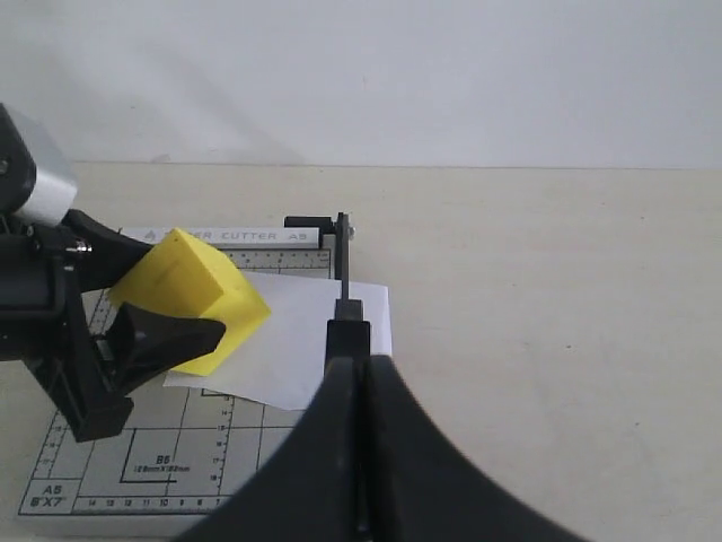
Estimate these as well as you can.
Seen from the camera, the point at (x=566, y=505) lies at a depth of 35.4 cm.
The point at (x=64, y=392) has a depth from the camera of 25.5 cm.
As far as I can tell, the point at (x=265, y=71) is 51.0 cm from the camera.
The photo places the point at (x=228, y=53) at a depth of 49.6 cm.
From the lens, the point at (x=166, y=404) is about 36.2 cm away.
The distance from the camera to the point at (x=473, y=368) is 42.3 cm.
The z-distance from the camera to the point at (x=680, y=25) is 46.8 cm.
